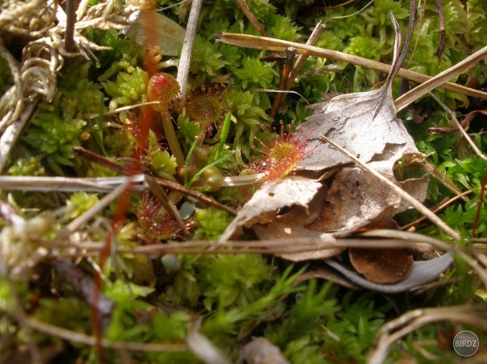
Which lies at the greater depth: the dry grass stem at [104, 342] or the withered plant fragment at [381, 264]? The withered plant fragment
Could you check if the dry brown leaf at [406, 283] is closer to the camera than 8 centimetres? Nope
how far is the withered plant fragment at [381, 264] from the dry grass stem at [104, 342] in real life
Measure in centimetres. 5.4 centimetres
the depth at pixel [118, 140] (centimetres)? 12.5 centimetres
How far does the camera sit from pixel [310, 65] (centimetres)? 15.1 centimetres
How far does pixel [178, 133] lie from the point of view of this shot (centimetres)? 13.7 centimetres
